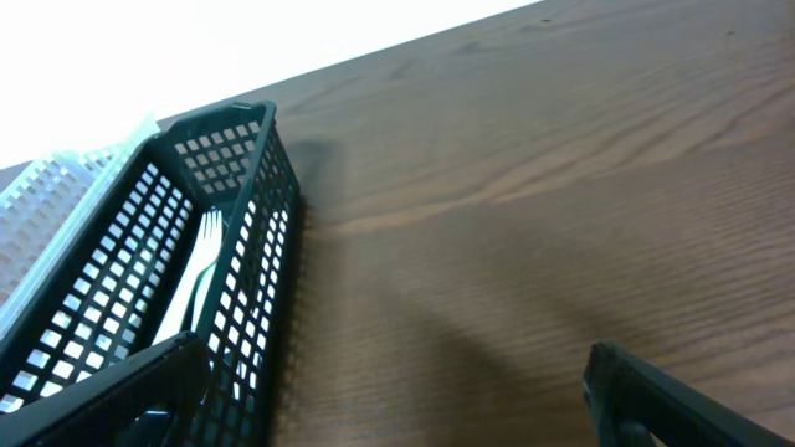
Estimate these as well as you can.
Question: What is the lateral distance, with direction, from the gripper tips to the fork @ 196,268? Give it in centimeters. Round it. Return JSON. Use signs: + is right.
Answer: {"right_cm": -16}

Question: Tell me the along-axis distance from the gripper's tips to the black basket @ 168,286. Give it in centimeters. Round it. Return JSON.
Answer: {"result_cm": 20}

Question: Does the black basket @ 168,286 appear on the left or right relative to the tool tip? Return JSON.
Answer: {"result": "left"}

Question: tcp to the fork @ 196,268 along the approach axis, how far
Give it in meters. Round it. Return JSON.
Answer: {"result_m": 0.20}

